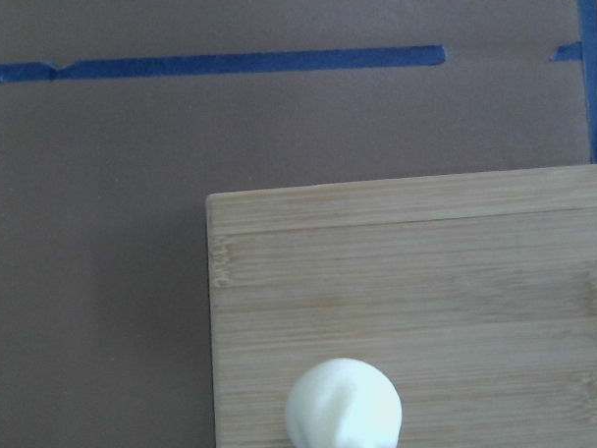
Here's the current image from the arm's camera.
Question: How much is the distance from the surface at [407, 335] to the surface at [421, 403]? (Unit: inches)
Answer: 1.1 in

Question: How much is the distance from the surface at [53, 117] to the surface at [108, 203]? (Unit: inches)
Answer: 2.1 in

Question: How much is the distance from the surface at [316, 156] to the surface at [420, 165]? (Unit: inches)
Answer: 2.0 in

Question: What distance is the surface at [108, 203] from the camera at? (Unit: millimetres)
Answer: 225 mm

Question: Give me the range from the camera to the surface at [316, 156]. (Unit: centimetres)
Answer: 22.3 cm

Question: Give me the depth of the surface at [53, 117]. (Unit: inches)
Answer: 9.1 in

